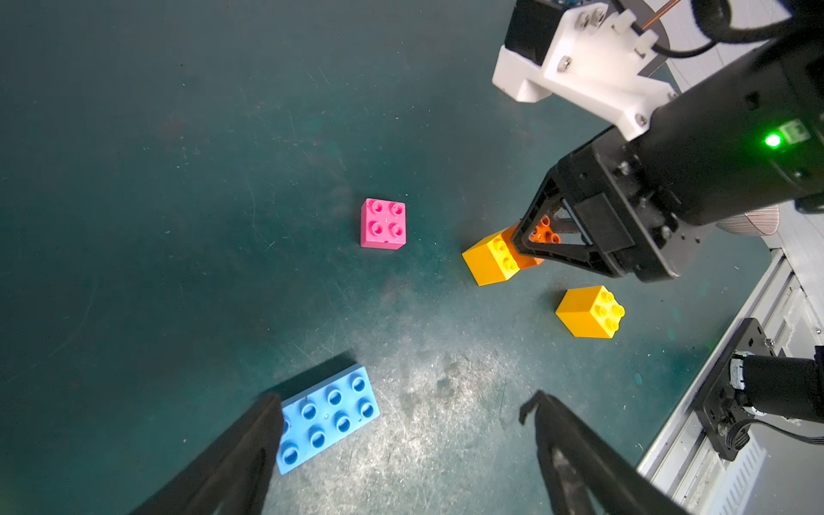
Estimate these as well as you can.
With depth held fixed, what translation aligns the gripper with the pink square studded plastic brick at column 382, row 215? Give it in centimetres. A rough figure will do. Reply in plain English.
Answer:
2 centimeters left and 1 centimeter up, then it's aligned.
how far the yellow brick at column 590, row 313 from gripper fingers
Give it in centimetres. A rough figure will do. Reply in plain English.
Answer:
Something like 22 centimeters.
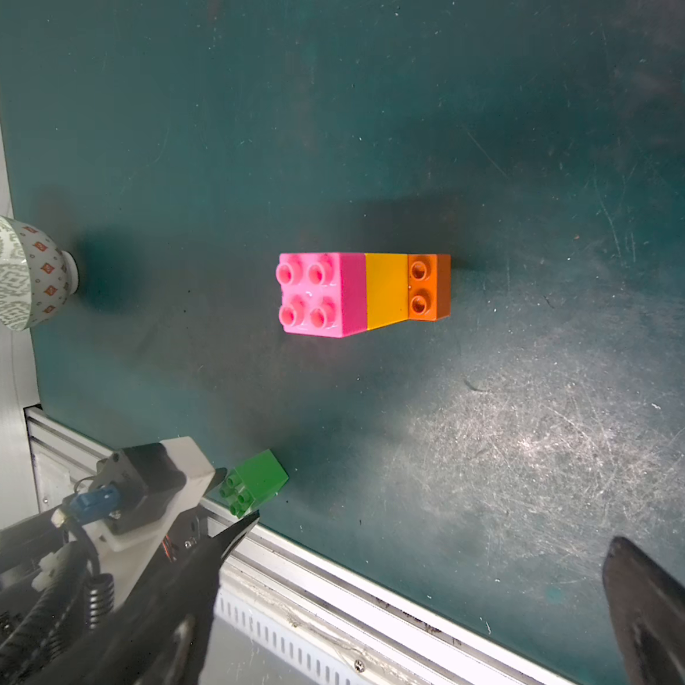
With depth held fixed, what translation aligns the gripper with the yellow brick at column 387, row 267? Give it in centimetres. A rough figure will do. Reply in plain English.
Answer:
1 centimeter left and 3 centimeters up, then it's aligned.
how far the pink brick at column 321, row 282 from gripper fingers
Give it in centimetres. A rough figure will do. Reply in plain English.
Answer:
Something like 10 centimeters.
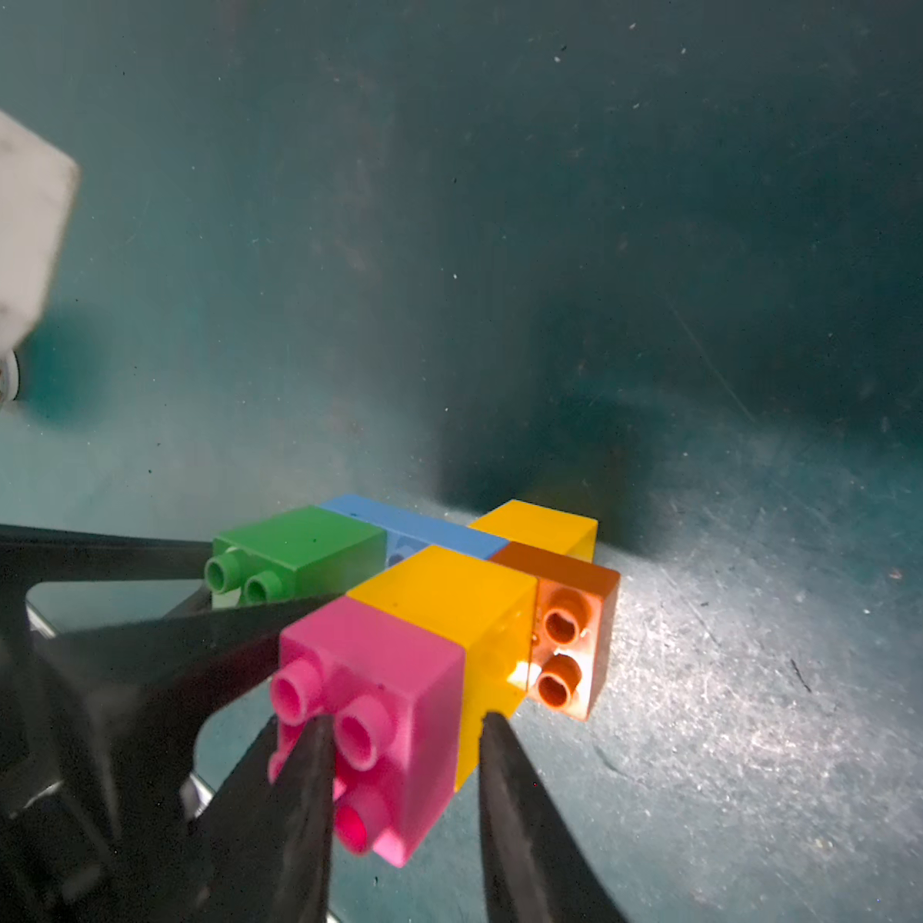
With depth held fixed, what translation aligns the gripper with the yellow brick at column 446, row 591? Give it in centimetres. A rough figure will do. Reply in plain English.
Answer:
1 centimeter right and 1 centimeter up, then it's aligned.
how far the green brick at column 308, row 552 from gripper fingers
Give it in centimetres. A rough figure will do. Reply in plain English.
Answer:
Something like 6 centimeters.
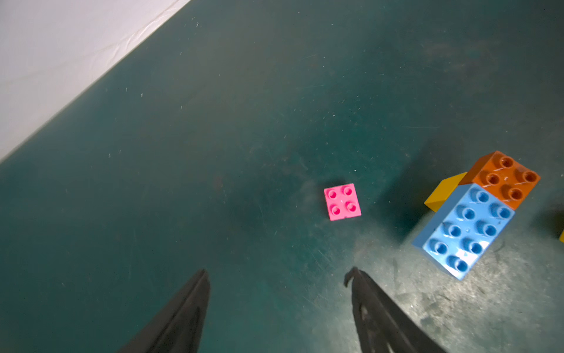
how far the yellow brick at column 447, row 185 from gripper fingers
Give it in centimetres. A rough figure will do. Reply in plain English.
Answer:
Something like 18 centimeters.
